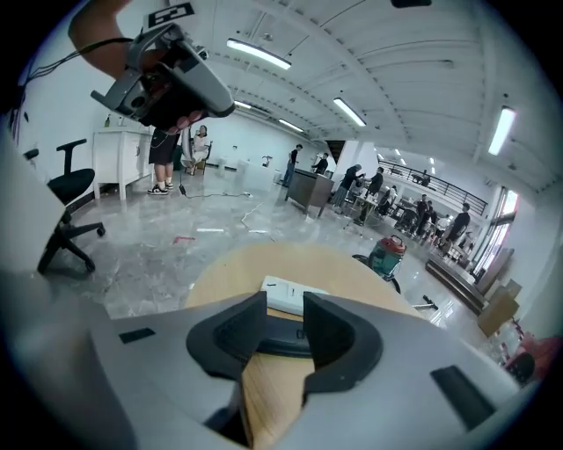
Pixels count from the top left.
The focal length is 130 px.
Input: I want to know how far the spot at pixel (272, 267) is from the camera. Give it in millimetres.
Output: 274 millimetres
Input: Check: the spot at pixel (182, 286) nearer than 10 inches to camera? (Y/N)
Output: N
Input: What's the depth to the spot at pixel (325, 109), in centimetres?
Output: 307.0 centimetres
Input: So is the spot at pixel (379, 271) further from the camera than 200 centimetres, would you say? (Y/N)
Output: N
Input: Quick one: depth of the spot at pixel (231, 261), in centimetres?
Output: 25.2 centimetres
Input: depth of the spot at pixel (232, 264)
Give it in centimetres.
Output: 24.4 centimetres
